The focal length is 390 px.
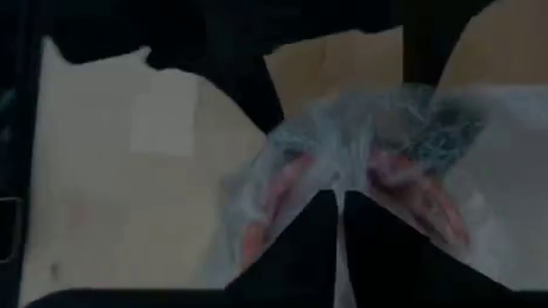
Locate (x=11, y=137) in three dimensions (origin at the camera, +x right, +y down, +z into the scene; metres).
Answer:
(-0.180, -0.012, 0.276)

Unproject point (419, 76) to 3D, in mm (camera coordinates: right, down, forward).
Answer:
(59, -31, 152)

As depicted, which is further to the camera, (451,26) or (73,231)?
(73,231)

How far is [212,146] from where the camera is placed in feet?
0.842

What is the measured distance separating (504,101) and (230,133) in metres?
0.174

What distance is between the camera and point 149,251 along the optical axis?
0.261 metres

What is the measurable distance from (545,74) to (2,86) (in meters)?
0.362

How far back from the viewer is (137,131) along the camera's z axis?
0.266m

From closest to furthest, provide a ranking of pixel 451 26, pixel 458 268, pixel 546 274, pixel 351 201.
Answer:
pixel 458 268, pixel 351 201, pixel 451 26, pixel 546 274

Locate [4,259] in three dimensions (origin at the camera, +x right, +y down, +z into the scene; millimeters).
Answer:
(-176, 69, 267)

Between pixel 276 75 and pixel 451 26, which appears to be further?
pixel 276 75

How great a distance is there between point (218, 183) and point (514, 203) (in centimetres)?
18.5

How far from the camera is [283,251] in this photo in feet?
0.222

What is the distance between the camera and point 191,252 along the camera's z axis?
256mm

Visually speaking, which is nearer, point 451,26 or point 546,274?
point 451,26

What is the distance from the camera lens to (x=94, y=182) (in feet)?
0.886

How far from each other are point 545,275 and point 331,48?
0.624 feet

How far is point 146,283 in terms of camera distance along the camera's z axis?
261 mm

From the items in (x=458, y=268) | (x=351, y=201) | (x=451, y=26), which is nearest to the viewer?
(x=458, y=268)

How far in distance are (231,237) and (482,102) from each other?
0.588 feet

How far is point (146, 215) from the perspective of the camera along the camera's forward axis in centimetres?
26.3

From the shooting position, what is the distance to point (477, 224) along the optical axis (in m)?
0.228

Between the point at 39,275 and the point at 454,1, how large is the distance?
0.975 feet
